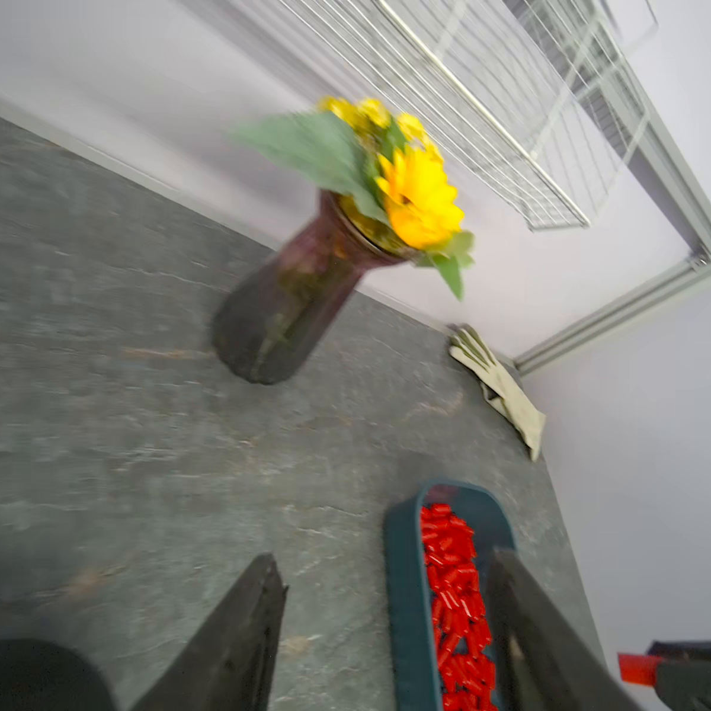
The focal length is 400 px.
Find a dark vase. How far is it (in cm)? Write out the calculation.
Position in the image: (275, 317)
Edge pixels: (263, 264), (329, 324)
Span in pixels = √((329 - 263)² + (324 - 264)²) = 89 px
Physical span ≈ 7.7 cm
Distance = focal length × physical span / span in pixels = 400 × 7.7 / 89 = 34.6 cm
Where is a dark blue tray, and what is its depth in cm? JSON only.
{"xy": [473, 502], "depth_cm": 48.7}
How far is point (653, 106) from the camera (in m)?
0.443
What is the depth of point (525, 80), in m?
0.416
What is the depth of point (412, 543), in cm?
38.2
